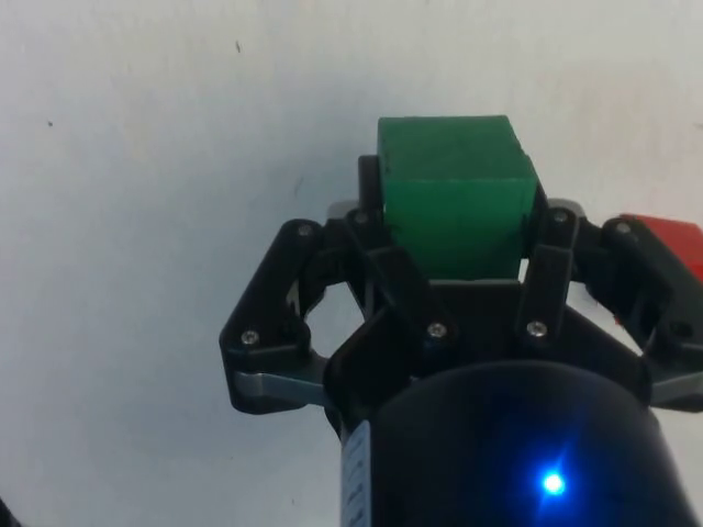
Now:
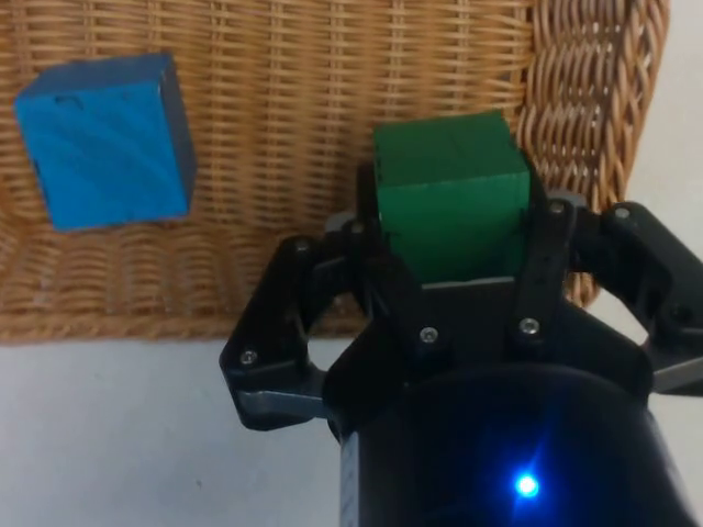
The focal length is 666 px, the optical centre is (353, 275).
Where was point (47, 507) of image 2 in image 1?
[63, 33]
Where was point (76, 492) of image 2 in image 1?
[101, 20]
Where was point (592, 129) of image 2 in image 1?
out of view
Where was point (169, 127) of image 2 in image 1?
out of view
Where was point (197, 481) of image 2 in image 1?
[242, 51]
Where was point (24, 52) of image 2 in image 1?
out of view
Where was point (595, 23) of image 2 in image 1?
out of view
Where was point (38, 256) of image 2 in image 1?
out of view
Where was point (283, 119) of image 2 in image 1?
out of view
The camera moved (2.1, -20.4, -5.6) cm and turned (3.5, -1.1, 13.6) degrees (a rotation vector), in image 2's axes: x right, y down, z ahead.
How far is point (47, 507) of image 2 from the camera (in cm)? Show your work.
In image 1: (63, 33)
Lens distortion: small
Corrected for the turn = (63, 33) rotated by (-3.5, 1.1, -13.6) degrees = (40, 151)
Parallax in y = 151 − 507 = -356 px
Pixels from centre = 151 − 275 = -124 px
Depth = (focal length × move down − pixels from centre × move ahead) / parallax = (666 × (-20.4) − (-124) × (-5.6)) / (-356) = (-13586.4 − 694.4) / (-356) = -14280.8 / (-356) = 40.1 cm
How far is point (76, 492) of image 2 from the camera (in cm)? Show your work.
In image 1: (101, 20)
Lens distortion: small
Corrected for the turn = (101, 20) rotated by (-3.5, 1.1, -13.6) degrees = (73, 130)
Parallax in y = 130 − 492 = -362 px
Pixels from centre = 130 − 275 = -145 px
Depth = (focal length × move down − pixels from centre × move ahead) / parallax = (666 × (-20.4) − (-145) × (-5.6)) / (-362) = (-13586.4 − 812) / (-362) = -14398.4 / (-362) = 39.8 cm
